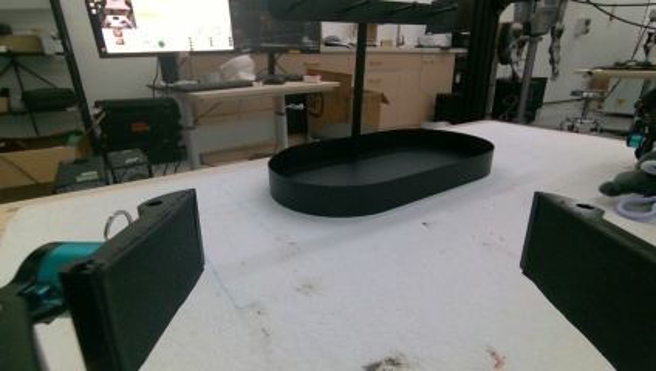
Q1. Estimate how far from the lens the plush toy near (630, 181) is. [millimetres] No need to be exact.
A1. roughly 321 millimeters

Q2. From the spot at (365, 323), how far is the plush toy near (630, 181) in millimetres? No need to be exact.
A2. roughly 314 millimeters

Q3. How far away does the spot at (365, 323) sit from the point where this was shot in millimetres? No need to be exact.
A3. roughly 183 millimeters

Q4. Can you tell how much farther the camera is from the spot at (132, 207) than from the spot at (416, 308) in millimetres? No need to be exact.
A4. roughly 132 millimeters

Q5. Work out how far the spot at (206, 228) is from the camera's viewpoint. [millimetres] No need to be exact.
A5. roughly 285 millimeters

